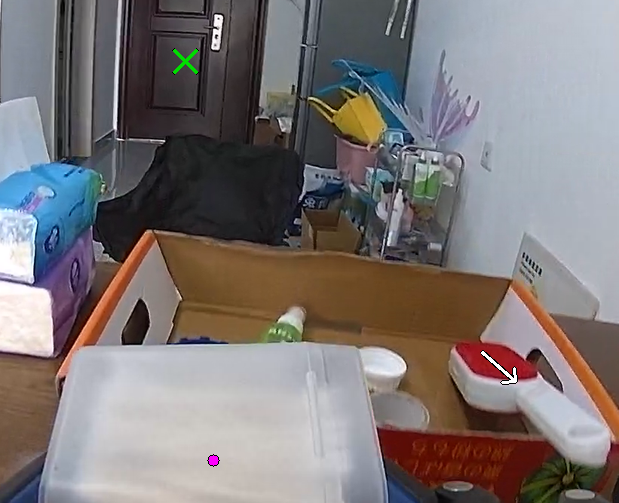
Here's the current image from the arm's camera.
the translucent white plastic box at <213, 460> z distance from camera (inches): 4.7
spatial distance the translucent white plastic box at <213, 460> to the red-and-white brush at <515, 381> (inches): 10.8
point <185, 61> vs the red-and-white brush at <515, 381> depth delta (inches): 158.2
